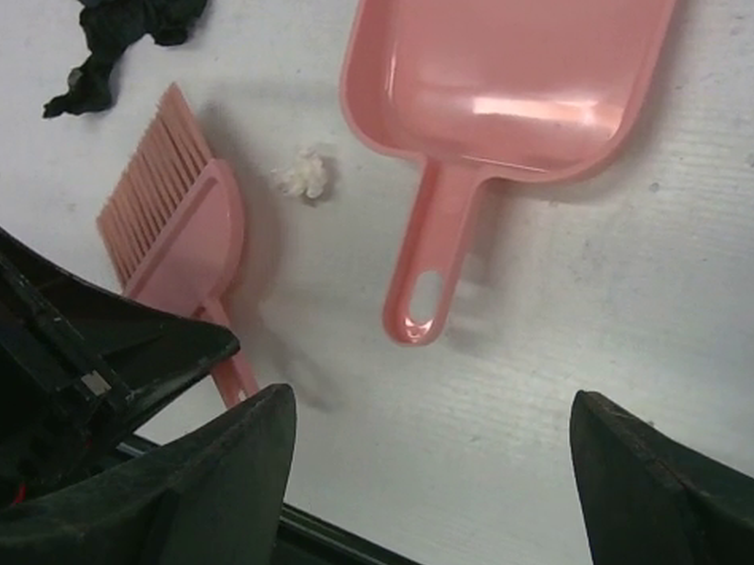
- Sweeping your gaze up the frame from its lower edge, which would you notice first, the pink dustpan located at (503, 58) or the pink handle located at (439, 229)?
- The pink handle
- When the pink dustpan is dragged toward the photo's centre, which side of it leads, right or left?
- Left
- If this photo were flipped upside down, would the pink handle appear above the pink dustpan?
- Yes
